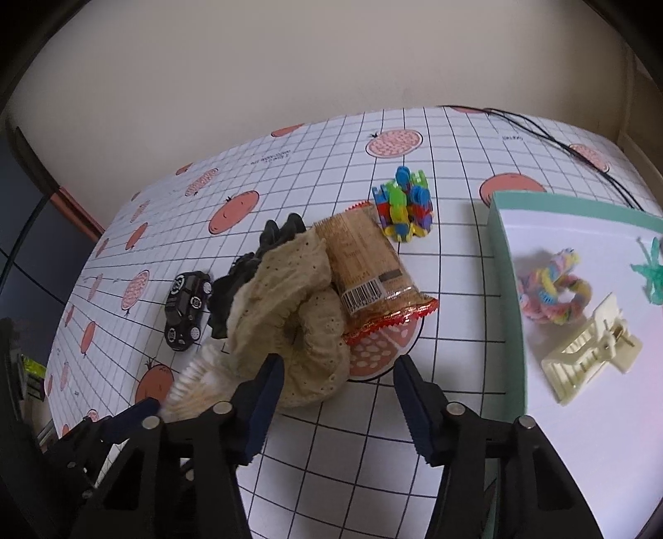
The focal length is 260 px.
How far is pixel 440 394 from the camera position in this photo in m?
0.083

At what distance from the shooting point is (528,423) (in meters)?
0.058

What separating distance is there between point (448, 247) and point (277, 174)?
21.8 cm

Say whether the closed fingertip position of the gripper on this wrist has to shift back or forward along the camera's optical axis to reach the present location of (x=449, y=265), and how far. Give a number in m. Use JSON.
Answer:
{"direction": "forward", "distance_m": 0.023}

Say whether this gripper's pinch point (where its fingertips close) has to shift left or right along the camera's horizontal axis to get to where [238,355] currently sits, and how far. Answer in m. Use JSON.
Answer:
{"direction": "left", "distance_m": 0.047}

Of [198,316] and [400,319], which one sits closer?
[400,319]

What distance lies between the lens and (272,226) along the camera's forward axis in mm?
188

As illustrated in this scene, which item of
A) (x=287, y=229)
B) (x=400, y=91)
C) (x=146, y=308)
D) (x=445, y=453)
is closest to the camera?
(x=445, y=453)

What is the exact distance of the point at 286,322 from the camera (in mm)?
134

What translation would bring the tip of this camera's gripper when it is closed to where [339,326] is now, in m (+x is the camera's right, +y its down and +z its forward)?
(0.001, -0.019, 0.004)

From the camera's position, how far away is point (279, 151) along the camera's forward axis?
0.314m

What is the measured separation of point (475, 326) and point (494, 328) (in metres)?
0.012

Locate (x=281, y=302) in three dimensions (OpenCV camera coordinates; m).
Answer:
(-0.025, 0.005, 0.118)

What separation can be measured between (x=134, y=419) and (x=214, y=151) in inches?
23.40

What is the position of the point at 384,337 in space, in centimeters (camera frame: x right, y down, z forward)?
(2.8, 2.6, 14.3)

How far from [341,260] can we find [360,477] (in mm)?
123

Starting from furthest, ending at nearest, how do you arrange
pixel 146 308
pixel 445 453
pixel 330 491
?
pixel 146 308 → pixel 330 491 → pixel 445 453

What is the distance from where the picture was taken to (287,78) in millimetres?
328

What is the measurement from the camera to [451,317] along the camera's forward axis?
0.136 meters

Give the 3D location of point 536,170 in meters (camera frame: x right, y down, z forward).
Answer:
(0.193, -0.117, 0.168)

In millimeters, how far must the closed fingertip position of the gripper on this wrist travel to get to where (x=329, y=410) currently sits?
29

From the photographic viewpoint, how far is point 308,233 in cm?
15.1

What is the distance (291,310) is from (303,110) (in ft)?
1.425

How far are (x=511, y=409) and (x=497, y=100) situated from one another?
1.471 feet

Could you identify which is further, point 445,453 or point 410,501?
point 410,501

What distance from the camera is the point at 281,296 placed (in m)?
0.118

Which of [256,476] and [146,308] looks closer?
[256,476]
